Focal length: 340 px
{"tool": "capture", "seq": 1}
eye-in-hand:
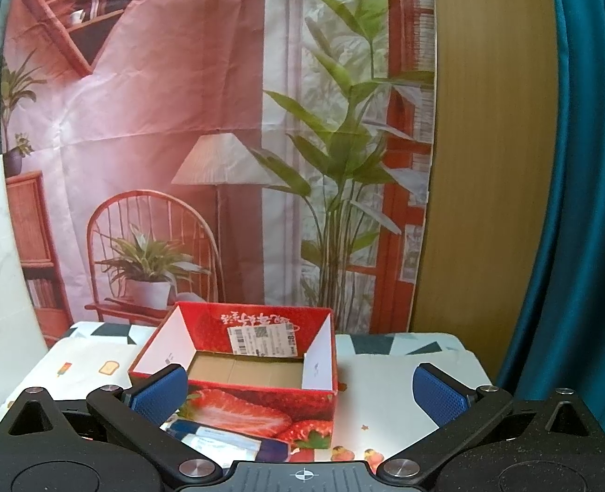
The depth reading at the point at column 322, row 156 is 77.3 cm.
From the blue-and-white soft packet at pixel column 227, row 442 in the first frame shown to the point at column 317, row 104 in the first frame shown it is 67.5 cm.
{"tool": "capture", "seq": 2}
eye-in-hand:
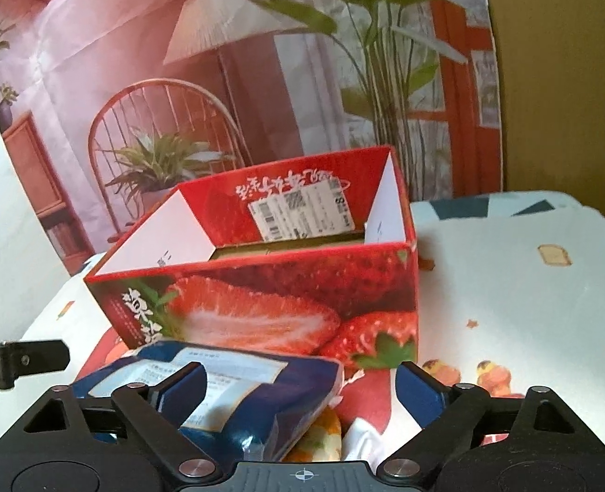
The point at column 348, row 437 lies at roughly 22.7 cm from the camera.
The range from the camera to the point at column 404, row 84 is 55.5 cm.
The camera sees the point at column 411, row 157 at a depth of 62.7 cm.
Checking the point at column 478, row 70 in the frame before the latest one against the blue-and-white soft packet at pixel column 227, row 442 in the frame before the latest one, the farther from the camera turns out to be the point at column 478, row 70 in the frame before the latest one.
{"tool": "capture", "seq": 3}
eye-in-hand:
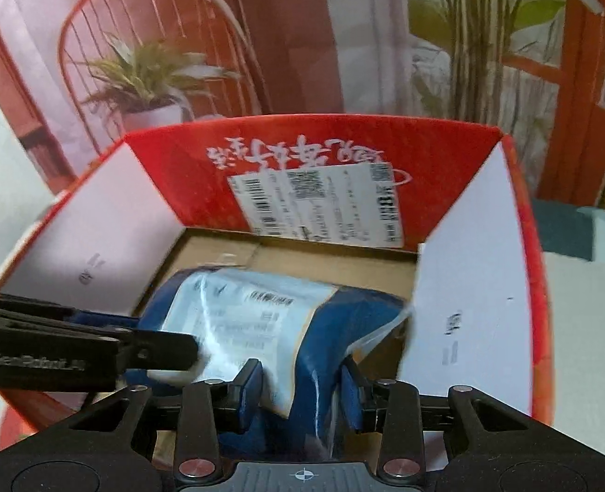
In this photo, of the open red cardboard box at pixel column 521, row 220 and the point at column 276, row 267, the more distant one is the point at column 276, row 267.
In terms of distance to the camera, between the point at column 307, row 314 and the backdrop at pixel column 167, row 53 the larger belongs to the backdrop at pixel column 167, row 53.
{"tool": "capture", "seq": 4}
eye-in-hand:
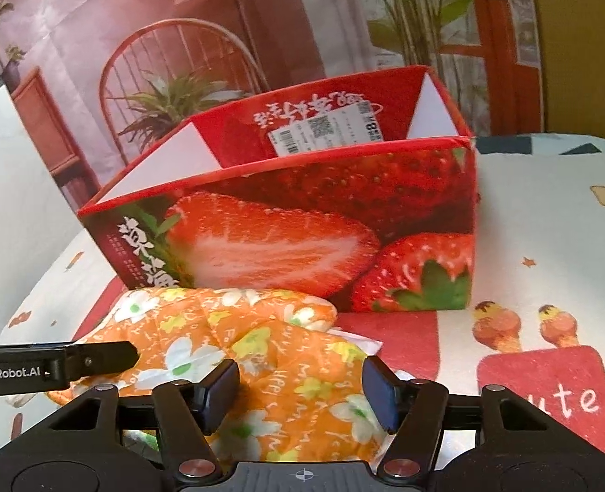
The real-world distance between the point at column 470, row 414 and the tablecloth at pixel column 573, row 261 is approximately 23.6 cm.
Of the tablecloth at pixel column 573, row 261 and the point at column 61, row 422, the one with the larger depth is the tablecloth at pixel column 573, row 261.
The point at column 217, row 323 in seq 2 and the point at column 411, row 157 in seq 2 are 49.7 cm apart.
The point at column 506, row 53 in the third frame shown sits 30.7 cm from the camera.
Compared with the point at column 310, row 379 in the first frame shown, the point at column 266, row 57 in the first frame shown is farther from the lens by 15.0 cm.
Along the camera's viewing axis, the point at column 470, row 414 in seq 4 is 7.9 cm out.
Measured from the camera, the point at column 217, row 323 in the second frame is 28.7 cm away.
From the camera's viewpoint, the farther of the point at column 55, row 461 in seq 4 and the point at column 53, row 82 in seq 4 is the point at column 53, row 82 in seq 4.
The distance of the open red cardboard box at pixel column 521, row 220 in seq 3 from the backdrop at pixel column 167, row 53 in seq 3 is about 50.6 cm.
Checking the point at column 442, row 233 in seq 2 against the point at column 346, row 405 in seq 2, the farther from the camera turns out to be the point at column 442, row 233 in seq 2.
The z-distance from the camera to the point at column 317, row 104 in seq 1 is 73.4 cm.
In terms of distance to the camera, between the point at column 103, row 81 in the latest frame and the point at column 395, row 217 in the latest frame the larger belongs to the point at column 103, row 81 in the latest frame.
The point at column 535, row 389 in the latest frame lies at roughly 16.4 cm from the camera.
